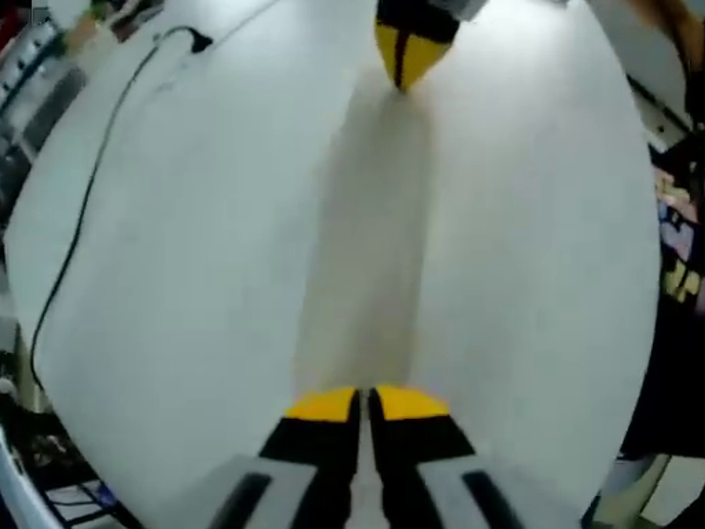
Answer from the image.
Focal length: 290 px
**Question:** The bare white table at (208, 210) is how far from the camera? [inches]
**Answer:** 8.0 in

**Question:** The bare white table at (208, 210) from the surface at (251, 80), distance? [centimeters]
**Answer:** 15.8 cm

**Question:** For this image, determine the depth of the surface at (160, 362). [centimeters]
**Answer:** 17.6 cm

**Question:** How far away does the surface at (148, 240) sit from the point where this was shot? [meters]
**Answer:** 0.208 m

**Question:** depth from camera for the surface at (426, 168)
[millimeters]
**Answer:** 190 mm

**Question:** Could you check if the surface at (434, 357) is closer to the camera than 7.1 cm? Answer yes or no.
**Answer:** no

